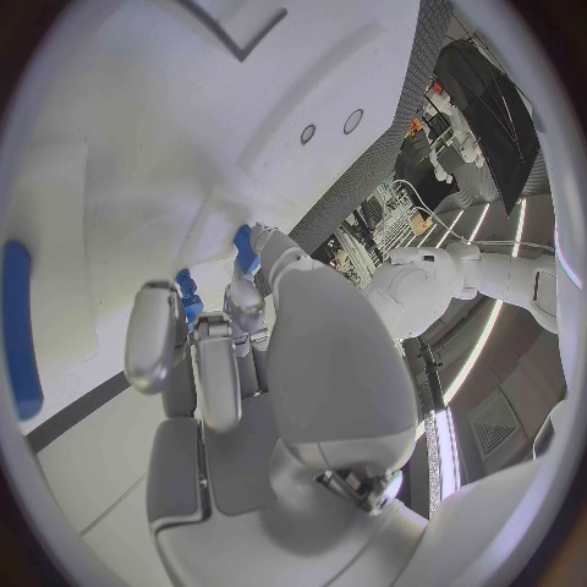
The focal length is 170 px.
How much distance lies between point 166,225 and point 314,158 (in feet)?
0.405

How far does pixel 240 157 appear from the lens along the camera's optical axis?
0.081m

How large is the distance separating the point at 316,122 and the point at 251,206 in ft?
0.231

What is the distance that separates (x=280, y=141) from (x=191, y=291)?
4.54 inches

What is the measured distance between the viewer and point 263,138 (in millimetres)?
80

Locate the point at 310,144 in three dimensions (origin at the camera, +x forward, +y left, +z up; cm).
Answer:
(10.7, -1.7, 9.1)

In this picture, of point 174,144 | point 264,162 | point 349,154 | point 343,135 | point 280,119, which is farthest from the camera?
point 349,154

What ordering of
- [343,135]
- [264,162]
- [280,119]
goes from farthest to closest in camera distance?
[343,135], [264,162], [280,119]

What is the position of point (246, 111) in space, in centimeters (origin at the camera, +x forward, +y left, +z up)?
(6.0, 2.0, 7.0)

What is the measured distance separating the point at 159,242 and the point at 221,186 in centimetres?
4.8

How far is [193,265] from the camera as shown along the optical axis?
0.132 meters

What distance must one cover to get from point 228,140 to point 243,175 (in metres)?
0.027

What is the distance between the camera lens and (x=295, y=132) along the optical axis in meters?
0.088

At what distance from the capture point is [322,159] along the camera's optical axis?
135mm

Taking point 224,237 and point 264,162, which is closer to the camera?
point 264,162

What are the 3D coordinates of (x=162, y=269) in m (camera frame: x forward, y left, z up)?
(0.101, 0.092, 0.014)

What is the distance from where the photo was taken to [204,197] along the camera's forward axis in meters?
0.086

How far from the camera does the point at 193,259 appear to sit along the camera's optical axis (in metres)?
0.125

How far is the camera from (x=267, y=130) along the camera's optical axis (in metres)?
0.076

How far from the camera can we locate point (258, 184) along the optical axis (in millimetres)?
110

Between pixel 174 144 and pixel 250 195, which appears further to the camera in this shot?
pixel 250 195

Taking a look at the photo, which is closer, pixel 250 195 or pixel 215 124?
pixel 215 124
